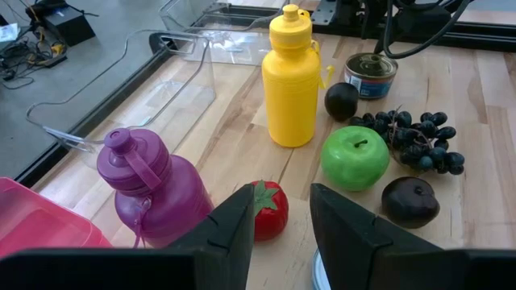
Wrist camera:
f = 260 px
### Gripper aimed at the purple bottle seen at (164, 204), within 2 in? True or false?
false

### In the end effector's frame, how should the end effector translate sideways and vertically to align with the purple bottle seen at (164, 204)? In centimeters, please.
8.3 cm to the left, then 5.2 cm down

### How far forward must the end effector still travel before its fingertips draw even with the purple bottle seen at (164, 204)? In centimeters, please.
about 7.3 cm

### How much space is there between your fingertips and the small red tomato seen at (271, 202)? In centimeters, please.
about 17.4 cm

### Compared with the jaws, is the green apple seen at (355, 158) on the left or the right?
right

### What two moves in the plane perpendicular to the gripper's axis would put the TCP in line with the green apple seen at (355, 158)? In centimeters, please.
9.8 cm to the right, then 5.8 cm down

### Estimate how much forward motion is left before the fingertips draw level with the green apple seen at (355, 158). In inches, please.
about 7.0 in

